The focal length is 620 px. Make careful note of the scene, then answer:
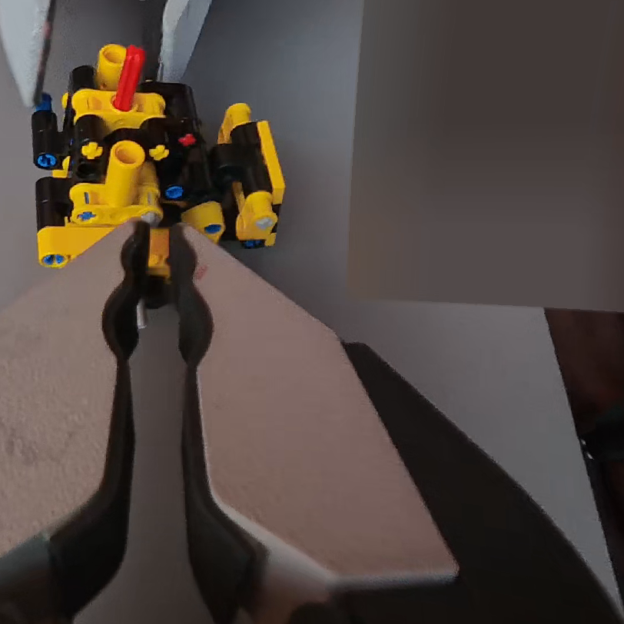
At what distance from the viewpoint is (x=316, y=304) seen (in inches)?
8.35

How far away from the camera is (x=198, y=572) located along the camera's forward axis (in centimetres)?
7.8

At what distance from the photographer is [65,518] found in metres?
0.07

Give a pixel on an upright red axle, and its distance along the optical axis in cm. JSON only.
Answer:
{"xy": [128, 79], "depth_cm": 14.0}

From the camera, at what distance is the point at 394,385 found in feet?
0.31

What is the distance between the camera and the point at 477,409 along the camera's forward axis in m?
0.22
